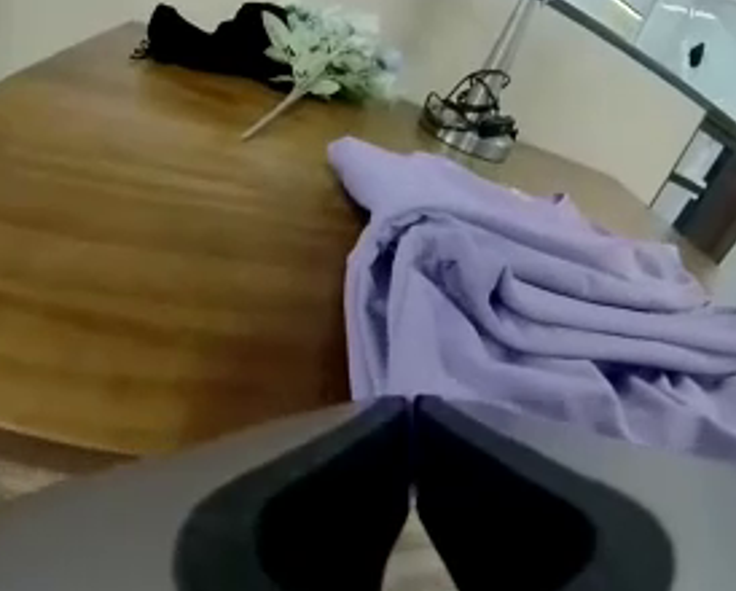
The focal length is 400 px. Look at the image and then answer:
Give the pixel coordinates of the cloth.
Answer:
(584,312)

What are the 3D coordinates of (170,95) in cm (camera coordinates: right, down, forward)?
(-19.3, -18.2, 33.5)

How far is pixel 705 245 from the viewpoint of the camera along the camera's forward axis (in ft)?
3.973

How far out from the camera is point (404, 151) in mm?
435

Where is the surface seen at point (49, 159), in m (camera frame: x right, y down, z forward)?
(-0.205, -0.076, 0.214)

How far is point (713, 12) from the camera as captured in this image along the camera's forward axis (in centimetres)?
239.6

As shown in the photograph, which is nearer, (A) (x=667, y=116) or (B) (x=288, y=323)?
(B) (x=288, y=323)

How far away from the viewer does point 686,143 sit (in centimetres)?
77.9

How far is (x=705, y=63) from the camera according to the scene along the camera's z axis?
8.441 feet

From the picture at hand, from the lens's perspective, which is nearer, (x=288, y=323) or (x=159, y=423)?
(x=159, y=423)

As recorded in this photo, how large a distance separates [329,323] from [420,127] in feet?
1.369

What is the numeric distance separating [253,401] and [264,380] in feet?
0.039

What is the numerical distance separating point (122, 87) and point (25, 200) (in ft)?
0.637

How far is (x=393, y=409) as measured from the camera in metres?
0.106

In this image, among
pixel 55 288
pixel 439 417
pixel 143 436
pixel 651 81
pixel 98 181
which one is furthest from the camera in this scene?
pixel 651 81

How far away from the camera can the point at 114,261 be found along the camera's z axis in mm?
187

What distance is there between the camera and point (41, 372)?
0.451 ft

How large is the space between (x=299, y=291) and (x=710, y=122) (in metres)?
1.203
